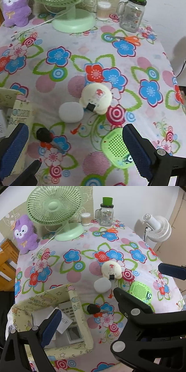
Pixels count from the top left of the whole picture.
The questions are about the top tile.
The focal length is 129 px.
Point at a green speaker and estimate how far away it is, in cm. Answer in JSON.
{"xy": [115, 145], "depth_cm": 25.0}
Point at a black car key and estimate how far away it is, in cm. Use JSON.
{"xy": [45, 135], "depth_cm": 26.6}
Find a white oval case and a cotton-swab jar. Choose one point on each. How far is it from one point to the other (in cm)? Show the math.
White oval case: pixel (70, 112), depth ≈ 28.0 cm
Cotton-swab jar: pixel (103, 10), depth ≈ 43.2 cm
Difference across the image ≈ 38.2 cm
Depth difference = 43.2 - 28.0 = 15.2 cm
Straight-line distance = √(difference across the image² + depth difference²) = √(38.2² + 15.2²) = 41.1 cm
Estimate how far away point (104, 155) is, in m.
0.247
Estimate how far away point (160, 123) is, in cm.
27.2
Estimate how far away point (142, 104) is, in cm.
29.9
